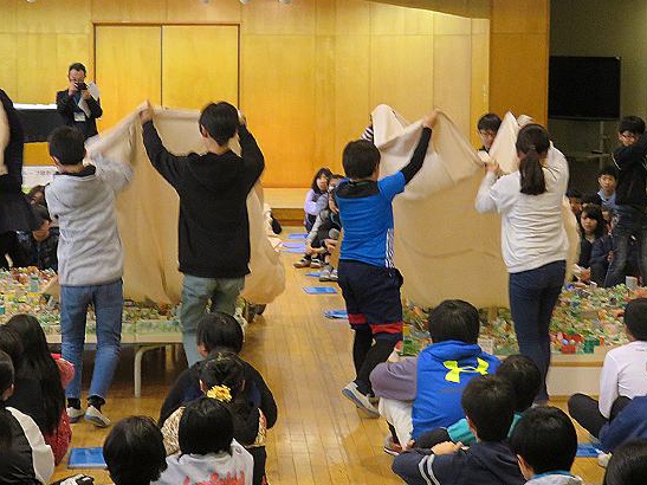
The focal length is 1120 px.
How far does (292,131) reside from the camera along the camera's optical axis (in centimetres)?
1469

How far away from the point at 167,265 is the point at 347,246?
4.30 ft

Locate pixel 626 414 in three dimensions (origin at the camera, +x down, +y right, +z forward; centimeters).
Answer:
(64, 113, 429)

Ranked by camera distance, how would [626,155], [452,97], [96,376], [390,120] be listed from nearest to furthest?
[96,376]
[390,120]
[626,155]
[452,97]

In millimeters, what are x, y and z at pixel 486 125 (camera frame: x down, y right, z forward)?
(-702, 980, 6766)

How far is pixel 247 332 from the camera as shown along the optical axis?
299 inches

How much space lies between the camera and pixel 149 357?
21.8 ft

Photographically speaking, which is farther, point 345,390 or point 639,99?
point 639,99

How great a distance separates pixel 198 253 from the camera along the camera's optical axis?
215 inches

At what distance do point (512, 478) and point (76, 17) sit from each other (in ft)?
39.1

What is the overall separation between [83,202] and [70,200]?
70 millimetres

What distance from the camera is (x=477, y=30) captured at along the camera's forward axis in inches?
494

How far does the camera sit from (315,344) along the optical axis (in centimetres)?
732

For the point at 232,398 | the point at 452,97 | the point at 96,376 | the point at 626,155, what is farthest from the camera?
the point at 452,97

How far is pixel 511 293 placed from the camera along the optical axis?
5670mm

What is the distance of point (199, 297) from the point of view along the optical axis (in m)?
5.49

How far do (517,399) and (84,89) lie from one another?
5151 mm

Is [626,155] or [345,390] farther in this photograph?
[626,155]

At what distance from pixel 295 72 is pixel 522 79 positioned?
3.50 meters

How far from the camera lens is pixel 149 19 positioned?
14.3 meters

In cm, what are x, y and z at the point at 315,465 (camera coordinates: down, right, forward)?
(101, -4, 513)

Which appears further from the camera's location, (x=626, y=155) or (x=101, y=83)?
(x=101, y=83)

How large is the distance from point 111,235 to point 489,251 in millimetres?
2442
